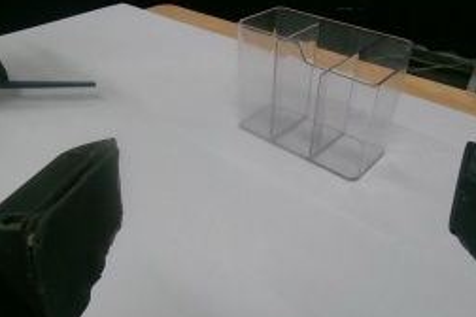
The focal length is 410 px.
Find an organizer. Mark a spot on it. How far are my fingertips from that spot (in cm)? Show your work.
Where the fingertips would meet: pixel (277, 166), depth ~ 11.2 cm
Organizer: pixel (327, 104), depth ~ 31.0 cm
Ahead = object depth - fingertip depth = 31.0 - 11.2 = 19.8 cm
Right of the fingertips ~ 5.4 cm
Down from the fingertips ~ -3.5 cm
Distance = sqrt(ahead**2 + right**2 + down**2) = sqrt(19.8**2 + 5.4**2 + (-3.5)**2) = 20.8 cm
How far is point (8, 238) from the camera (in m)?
0.060
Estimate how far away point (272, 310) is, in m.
0.234
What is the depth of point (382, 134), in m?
0.329
